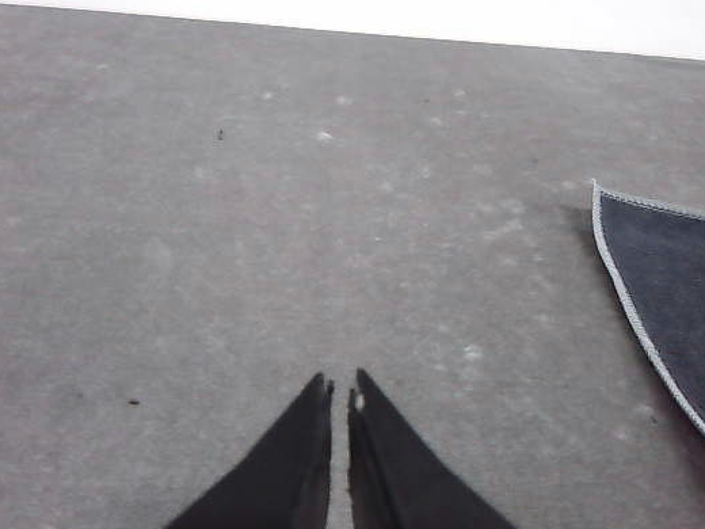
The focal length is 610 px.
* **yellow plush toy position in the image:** not in this picture
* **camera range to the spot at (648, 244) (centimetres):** 39.0
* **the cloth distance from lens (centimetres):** 33.5
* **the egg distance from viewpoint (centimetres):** not visible
